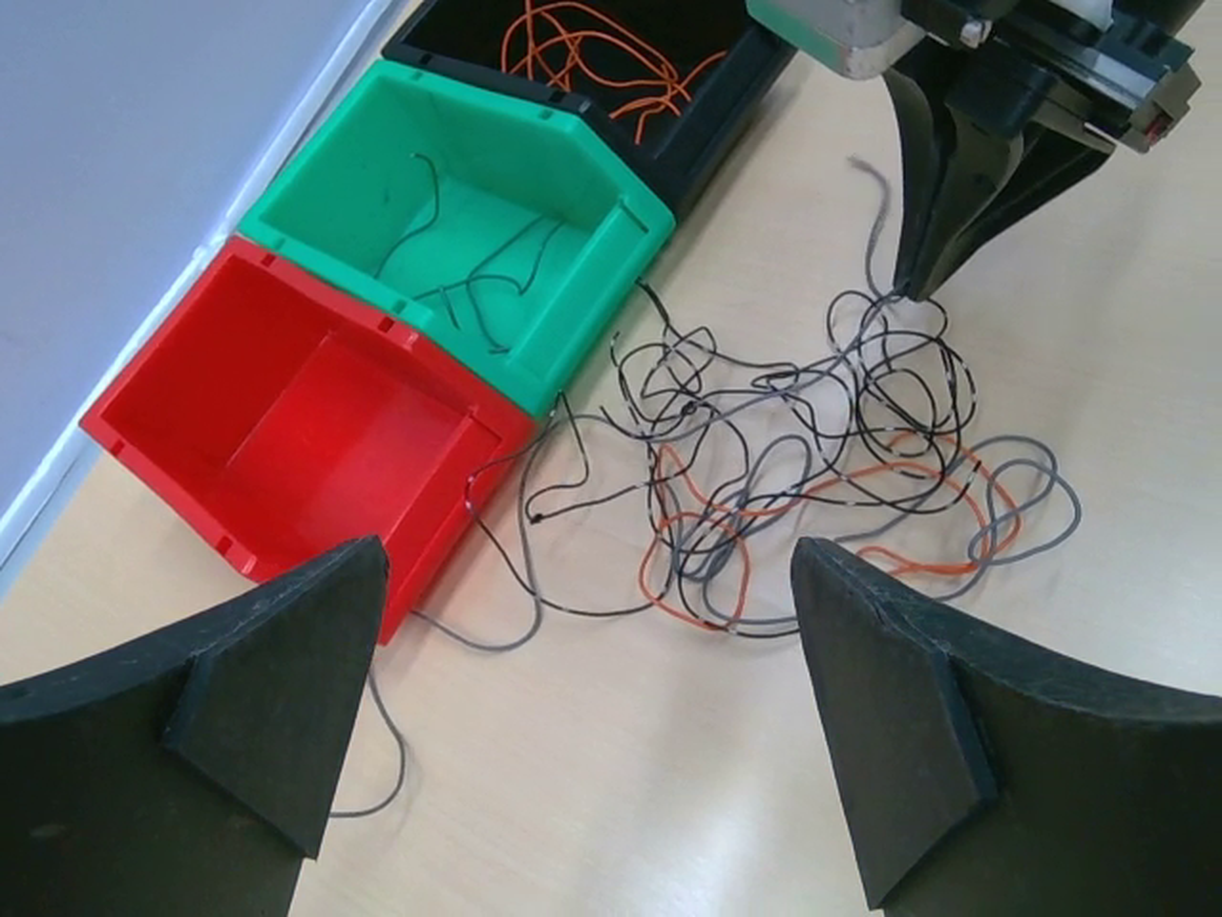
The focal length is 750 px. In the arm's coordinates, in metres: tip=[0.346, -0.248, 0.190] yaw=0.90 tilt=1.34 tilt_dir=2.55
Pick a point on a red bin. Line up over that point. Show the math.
Red bin: pixel (298, 425)
Going straight down, the gripper lands at: (738, 684)
Gap right in the picture ≈ -0.230 m
Gap up in the picture ≈ 0.150 m
Picture right, in the arm's axes = (cos(yaw), sin(yaw)) = (cos(0.90), sin(0.90)) = (0.622, 0.783)
Picture up, in the arm's axes = (-sin(yaw), cos(yaw)) = (-0.783, 0.622)
Move = gap right * picture right + gap up * picture up = -0.230 * (0.622, 0.783) + 0.150 * (-0.783, 0.622) = (-0.261, -0.087) m
Target = tip + move = (0.346, -0.248) + (-0.261, -0.087) = (0.085, -0.335) m
Length of the move = sqrt((-0.261)^2 + (-0.087)^2) = 0.275 m
Lined up already (within 0.02 m)? 0.275 >= 0.02, so no
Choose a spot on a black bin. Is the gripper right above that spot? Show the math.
Black bin: pixel (451, 39)
Going straight down, the gripper lands at: (738, 684)
Gap right in the picture ≈ -0.119 m
Gap up in the picture ≈ 0.342 m
Picture right, in the arm's axes = (cos(yaw), sin(yaw)) = (cos(0.90), sin(0.90)) = (0.622, 0.783)
Picture up, in the arm's axes = (-sin(yaw), cos(yaw)) = (-0.783, 0.622)
Move = gap right * picture right + gap up * picture up = -0.119 * (0.622, 0.783) + 0.342 * (-0.783, 0.622) = (-0.342, 0.120) m
Target = tip + move = (0.346, -0.248) + (-0.342, 0.120) = (0.004, -0.128) m
Length of the move = sqrt((-0.342)^2 + 0.120^2) = 0.362 m
Lined up (within 0.02 m)? 0.362 >= 0.02, so no
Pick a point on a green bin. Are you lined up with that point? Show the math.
Green bin: pixel (468, 209)
Going straight down, the gripper lands at: (738, 684)
Gap right in the picture ≈ -0.134 m
Gap up in the picture ≈ 0.274 m
Picture right, in the arm's axes = (cos(yaw), sin(yaw)) = (cos(0.90), sin(0.90)) = (0.622, 0.783)
Picture up, in the arm's axes = (-sin(yaw), cos(yaw)) = (-0.783, 0.622)
Move = gap right * picture right + gap up * picture up = -0.134 * (0.622, 0.783) + 0.274 * (-0.783, 0.622) = (-0.298, 0.066) m
Target = tip + move = (0.346, -0.248) + (-0.298, 0.066) = (0.048, -0.182) m
Length of the move = sqrt((-0.298)^2 + 0.066^2) = 0.305 m
Lined up (within 0.02 m)? 0.305 >= 0.02, so no
